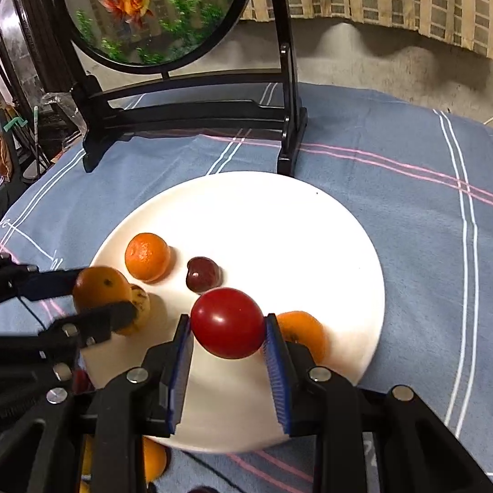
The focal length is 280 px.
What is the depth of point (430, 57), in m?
0.524
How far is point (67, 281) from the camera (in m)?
0.154
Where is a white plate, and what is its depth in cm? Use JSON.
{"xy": [279, 210], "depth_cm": 26.3}
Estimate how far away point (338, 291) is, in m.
0.208
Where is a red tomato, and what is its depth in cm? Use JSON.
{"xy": [228, 323], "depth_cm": 10.5}
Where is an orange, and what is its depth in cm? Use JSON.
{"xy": [100, 289], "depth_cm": 14.4}
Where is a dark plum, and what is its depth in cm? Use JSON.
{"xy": [203, 275], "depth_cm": 22.5}
